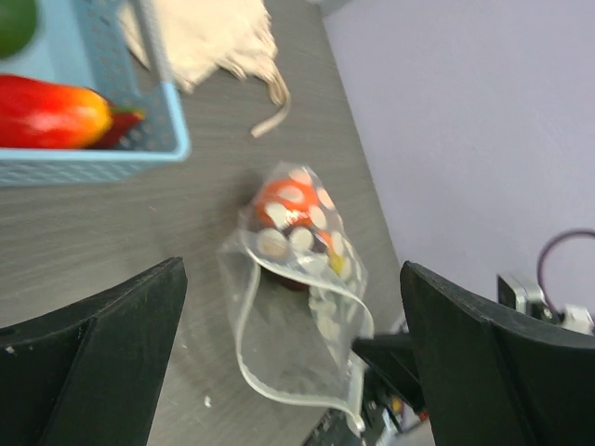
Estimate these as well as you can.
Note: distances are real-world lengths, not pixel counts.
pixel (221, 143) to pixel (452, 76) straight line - 556 mm.
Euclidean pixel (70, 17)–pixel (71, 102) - 148 mm.
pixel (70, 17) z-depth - 320 mm.
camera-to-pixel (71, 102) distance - 233 mm.
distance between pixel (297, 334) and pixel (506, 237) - 533 mm.
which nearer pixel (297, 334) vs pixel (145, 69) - Pixel (145, 69).
